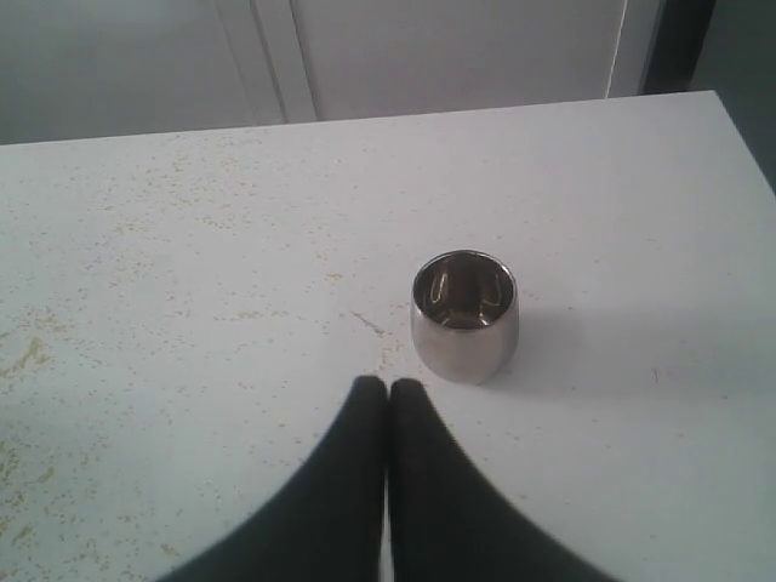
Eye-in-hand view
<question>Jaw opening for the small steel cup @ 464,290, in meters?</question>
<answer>approx. 0.072m</answer>
